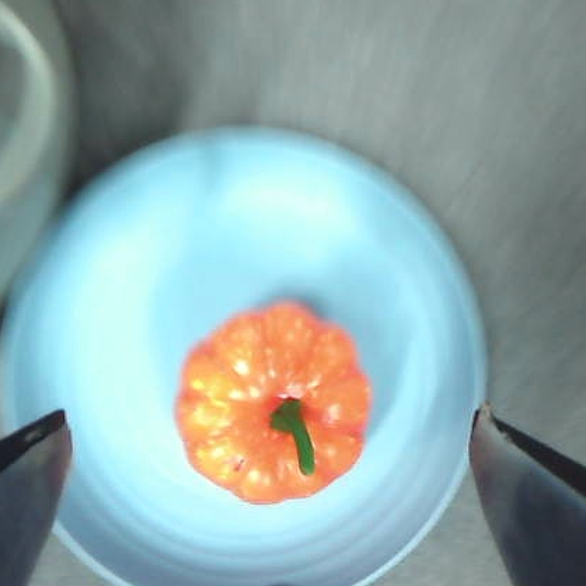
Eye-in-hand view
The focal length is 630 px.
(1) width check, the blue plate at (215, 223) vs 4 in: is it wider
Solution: yes
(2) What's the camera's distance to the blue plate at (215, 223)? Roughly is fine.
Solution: ~30 cm
